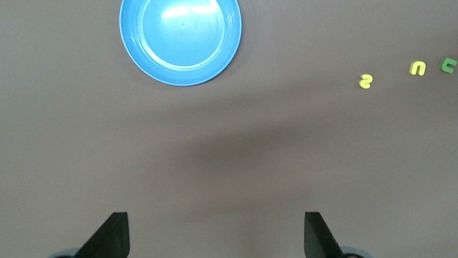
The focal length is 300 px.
(1) Straight-line distance, gripper fingertips to the blue plate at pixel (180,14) in metres? Round it. Digits only.
Solution: 0.40
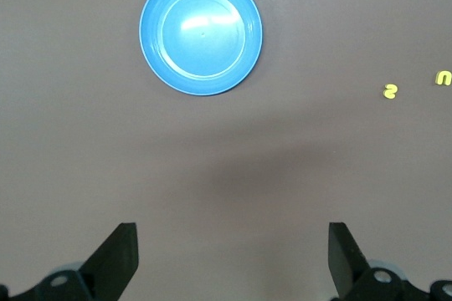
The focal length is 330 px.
(2) Straight-line distance, gripper fingertips to the blue plate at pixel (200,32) in metres? Round it. Digits only.
Solution: 0.42
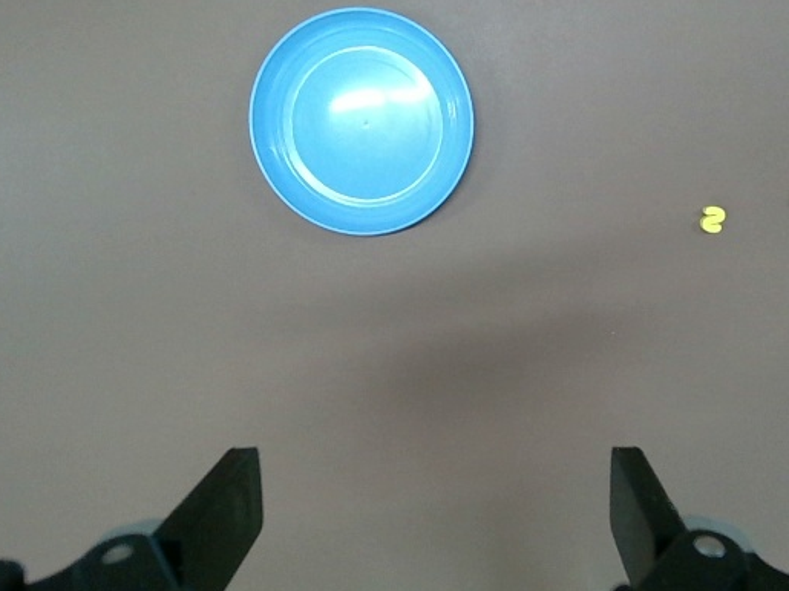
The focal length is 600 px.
(3) Straight-line distance, gripper fingertips to the blue plate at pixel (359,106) in metres? Round it. Digits only.
Solution: 0.42
